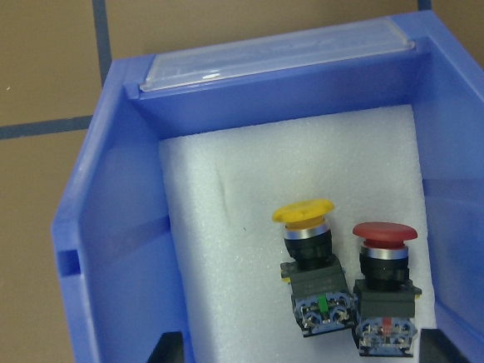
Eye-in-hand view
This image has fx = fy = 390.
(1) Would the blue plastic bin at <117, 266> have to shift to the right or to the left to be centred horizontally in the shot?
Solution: right
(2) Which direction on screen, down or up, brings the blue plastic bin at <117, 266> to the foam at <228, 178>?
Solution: up
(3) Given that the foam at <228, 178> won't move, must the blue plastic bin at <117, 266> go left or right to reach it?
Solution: right
